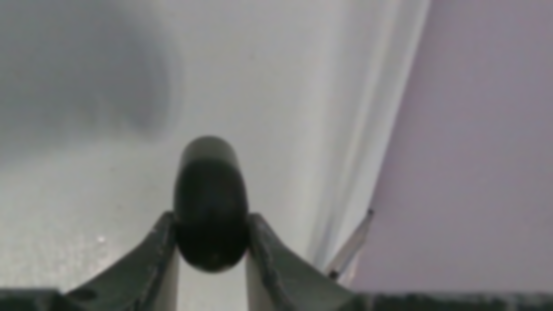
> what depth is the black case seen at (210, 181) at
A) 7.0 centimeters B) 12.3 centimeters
B
